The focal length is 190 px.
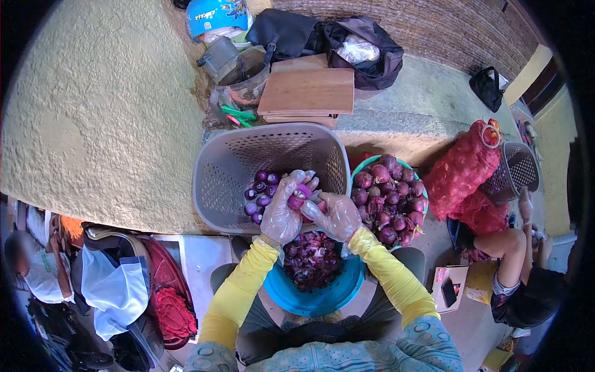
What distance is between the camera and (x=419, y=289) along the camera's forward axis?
278 millimetres

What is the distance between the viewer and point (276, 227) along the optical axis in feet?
1.182

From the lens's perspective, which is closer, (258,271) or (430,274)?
(258,271)

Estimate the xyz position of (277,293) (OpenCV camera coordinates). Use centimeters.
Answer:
(-5.2, 42.2, 66.9)

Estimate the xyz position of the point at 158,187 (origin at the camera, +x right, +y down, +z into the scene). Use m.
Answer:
(-0.345, 0.002, 0.417)

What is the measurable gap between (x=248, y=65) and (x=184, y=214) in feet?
1.825

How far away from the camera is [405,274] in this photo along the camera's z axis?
303mm

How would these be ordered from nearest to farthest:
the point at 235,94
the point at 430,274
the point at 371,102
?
the point at 235,94 → the point at 371,102 → the point at 430,274

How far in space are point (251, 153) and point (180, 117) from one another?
30.2cm

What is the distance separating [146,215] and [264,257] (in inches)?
12.12

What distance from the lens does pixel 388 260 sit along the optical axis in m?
0.329

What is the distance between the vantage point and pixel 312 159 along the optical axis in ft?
2.467

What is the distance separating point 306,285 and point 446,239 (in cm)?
79.3

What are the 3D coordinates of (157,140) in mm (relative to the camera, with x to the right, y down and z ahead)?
(-347, -120, 402)

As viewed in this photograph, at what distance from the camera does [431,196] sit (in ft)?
2.298

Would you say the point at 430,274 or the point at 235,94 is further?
the point at 430,274

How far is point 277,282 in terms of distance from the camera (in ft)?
2.384

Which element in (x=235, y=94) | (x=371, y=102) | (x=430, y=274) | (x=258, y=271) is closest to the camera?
(x=258, y=271)

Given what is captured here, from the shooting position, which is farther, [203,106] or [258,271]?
[203,106]

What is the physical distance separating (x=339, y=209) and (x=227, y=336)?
33.5 cm

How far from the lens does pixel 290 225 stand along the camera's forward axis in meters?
0.381

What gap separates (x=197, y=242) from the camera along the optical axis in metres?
0.581

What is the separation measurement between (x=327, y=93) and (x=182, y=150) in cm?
46.4
